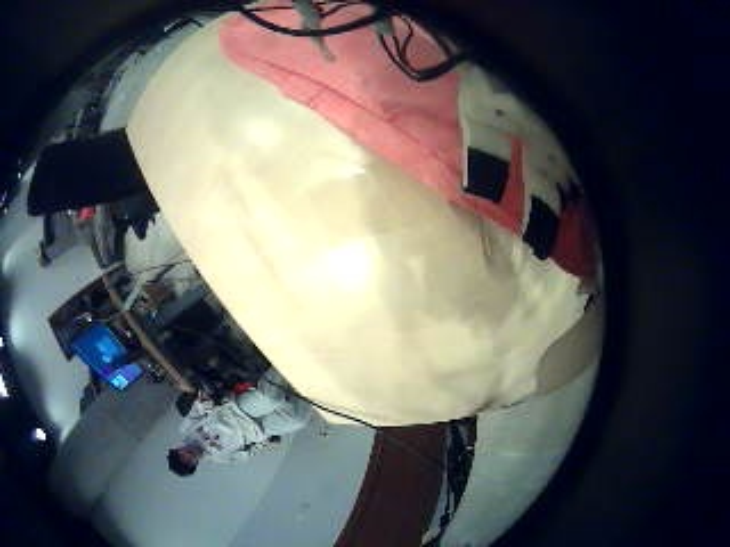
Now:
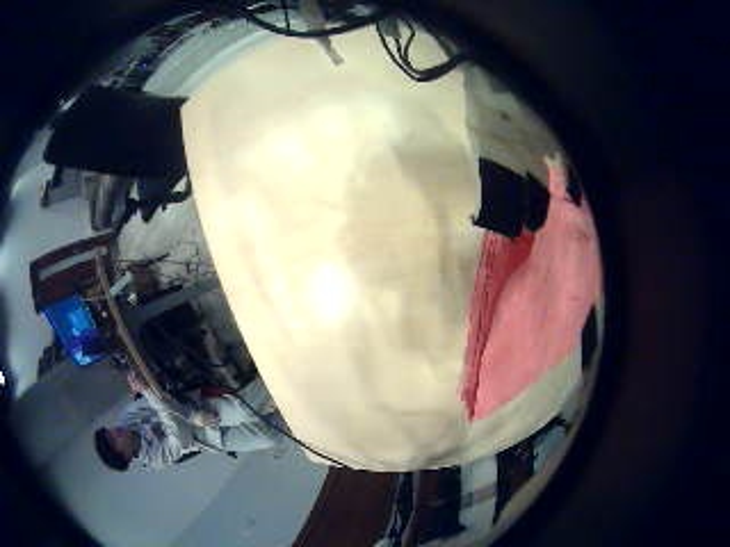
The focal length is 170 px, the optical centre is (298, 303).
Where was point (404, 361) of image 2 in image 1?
[350, 242]
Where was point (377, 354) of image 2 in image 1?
[315, 245]
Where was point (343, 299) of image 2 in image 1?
[255, 199]
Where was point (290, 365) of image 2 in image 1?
[251, 299]
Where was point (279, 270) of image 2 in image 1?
[205, 203]
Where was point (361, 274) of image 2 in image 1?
[258, 166]
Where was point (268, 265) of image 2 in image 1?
[198, 205]
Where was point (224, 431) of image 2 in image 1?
[261, 420]
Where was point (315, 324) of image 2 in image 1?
[247, 239]
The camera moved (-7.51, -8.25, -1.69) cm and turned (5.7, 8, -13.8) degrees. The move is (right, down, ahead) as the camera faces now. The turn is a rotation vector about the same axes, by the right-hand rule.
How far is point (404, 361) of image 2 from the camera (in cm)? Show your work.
Same point in image 1: (350, 242)
Lens distortion: too large to triangulate
Estimated depth ≈ 14.7 cm
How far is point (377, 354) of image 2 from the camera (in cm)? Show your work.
Same point in image 1: (315, 245)
Lens distortion: small
Corrected for the turn = (315, 245) rotated by (-5.7, -8, 13.8) degrees = (302, 266)
Shift in y = 266 − 354 = -88 px
Pixels from centre = 266 − 303 = -37 px
Depth = (focal length × move down − pixels from centre × move ahead) ÷ shift = (170 × (-8.25) − (-37) × (-1.69)) ÷ (-88) = (-1402.5 − 62.53) ÷ (-88) = -1465.03 ÷ (-88) = 16.6 cm
